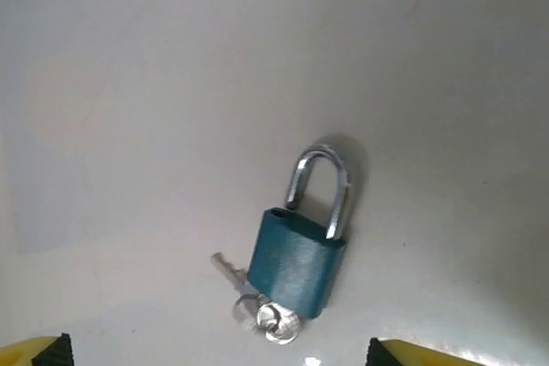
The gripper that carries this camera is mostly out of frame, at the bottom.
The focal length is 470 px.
How far must I translate sideways so my jaws align with the tiny teal-bodied padlock located at column 296, row 252? Tell me briefly.
Answer: 0.022 m right, roughly.
The tiny teal-bodied padlock located at column 296, row 252 — depth? Tell me briefly.
Answer: Maybe 0.132 m.
